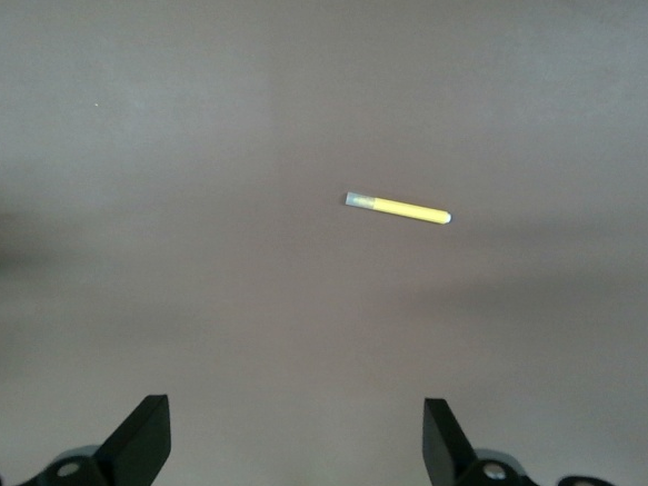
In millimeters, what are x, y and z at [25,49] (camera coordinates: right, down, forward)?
(-354, -229, 514)

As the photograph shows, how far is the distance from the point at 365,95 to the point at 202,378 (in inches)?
17.05

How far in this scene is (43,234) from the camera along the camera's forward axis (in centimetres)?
56.0

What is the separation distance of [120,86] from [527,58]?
0.482m

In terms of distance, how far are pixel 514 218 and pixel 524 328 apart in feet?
0.496

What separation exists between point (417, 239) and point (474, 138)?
14.0cm

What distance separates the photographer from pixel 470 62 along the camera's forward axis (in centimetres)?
50.1

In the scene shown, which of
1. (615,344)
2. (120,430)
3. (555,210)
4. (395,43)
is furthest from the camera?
(615,344)

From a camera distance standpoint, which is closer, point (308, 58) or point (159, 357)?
point (308, 58)

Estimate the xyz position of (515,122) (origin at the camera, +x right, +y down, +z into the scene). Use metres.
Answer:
(0.230, -0.144, 0.514)

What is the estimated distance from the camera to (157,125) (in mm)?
527

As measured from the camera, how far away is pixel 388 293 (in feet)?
1.846

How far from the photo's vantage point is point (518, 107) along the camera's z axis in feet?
1.673

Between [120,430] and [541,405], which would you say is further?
[541,405]

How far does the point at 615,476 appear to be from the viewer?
61.2 centimetres

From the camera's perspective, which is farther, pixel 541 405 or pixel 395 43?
pixel 541 405

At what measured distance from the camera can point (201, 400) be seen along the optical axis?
60.4cm

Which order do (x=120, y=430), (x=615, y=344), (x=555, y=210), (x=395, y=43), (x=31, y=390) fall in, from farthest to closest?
(x=31, y=390), (x=615, y=344), (x=555, y=210), (x=395, y=43), (x=120, y=430)

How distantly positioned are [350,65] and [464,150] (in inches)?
6.69

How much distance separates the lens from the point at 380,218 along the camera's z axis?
1.780 ft

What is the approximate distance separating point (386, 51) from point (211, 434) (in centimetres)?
56.3

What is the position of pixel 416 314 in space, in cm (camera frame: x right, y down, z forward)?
(12.2, 9.4, 56.7)

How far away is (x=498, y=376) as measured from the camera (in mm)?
583
